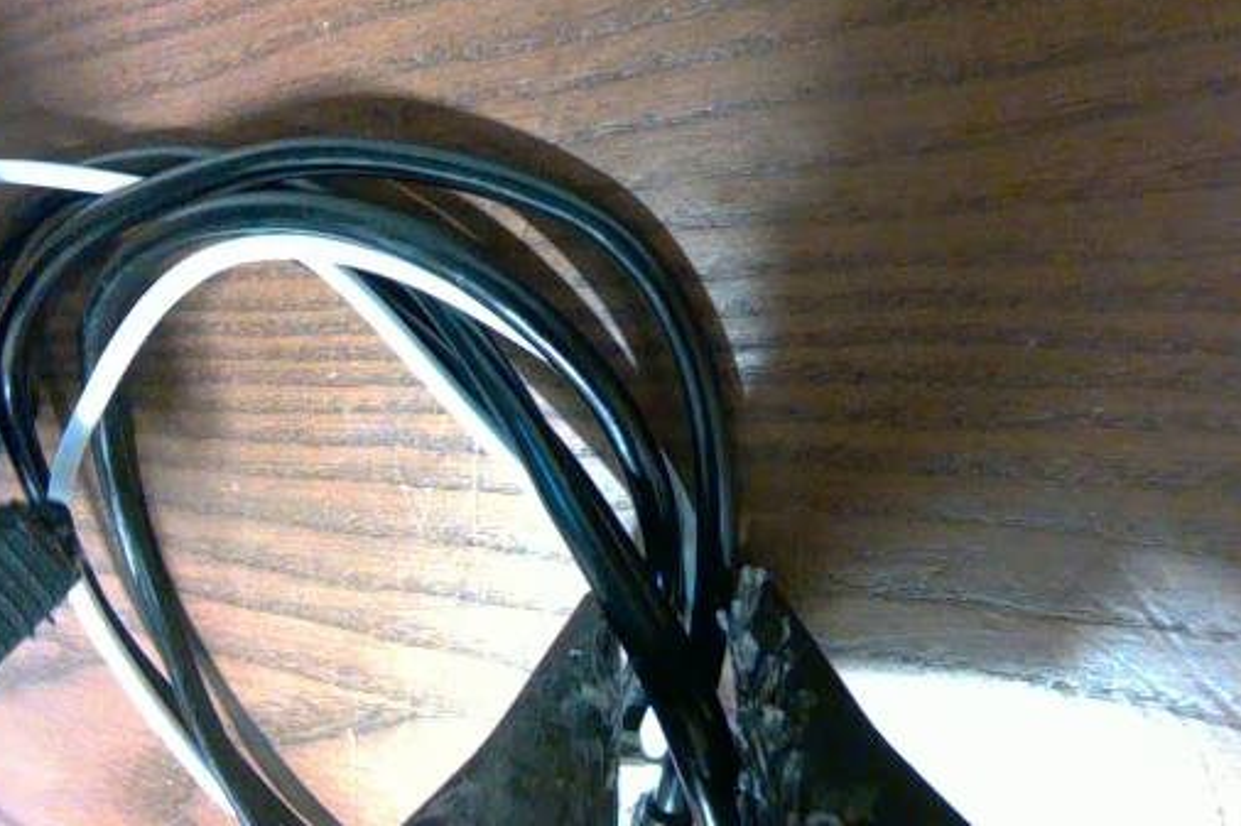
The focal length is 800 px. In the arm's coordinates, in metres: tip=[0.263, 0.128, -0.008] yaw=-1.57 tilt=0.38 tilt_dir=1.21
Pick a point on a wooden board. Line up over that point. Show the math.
Wooden board: at (1046, 177)
Where the gripper would land: (663, 673)
Gap right in the image: about 0.034 m
Gap up in the image: about 0.058 m
Image right, in the arm's axes = (cos(yaw), sin(yaw)) = (cos(-1.57), sin(-1.57)) = (0.001, -1.000)
Image up, in the arm's axes = (-sin(yaw), cos(yaw)) = (1.000, 0.001)
Move = gap right * image right + gap up * image up = 0.034 * (0.001, -1.000) + 0.058 * (1.000, 0.001) = (0.058, -0.034) m
New position = tip + move = (0.263, 0.128) + (0.058, -0.034) = (0.321, 0.094) m
Distance to move = sqrt(0.058^2 + (-0.034)^2) = 0.067 m
Already lined up (within 0.02 m)? 0.067 >= 0.02, so no
